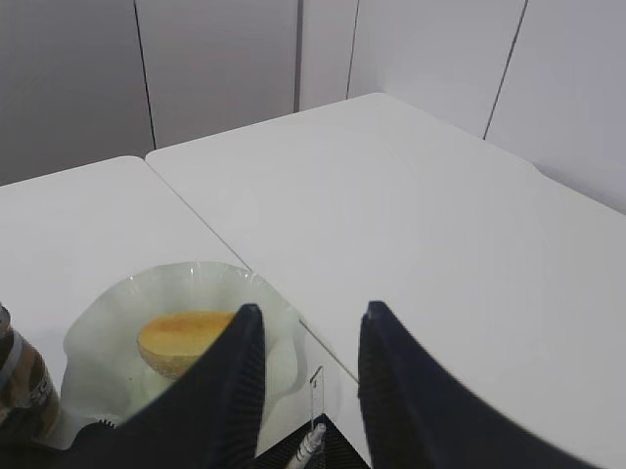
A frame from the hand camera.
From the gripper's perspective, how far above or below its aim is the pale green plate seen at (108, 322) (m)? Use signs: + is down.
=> +0.227
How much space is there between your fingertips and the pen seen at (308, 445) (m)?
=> 0.230
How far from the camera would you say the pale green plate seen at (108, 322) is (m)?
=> 0.487
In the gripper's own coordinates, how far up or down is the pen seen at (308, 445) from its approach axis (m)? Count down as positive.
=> +0.193
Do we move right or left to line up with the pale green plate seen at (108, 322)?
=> left
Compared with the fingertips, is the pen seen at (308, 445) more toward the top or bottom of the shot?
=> bottom
